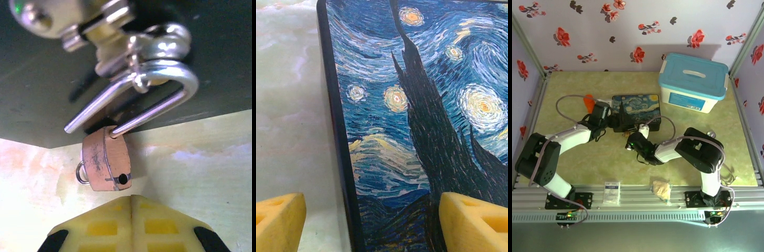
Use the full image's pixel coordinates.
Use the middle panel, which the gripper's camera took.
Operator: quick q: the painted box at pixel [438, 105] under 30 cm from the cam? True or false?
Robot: true
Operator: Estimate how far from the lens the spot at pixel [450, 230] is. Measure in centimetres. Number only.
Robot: 8.4
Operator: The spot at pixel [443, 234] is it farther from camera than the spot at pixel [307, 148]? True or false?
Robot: false
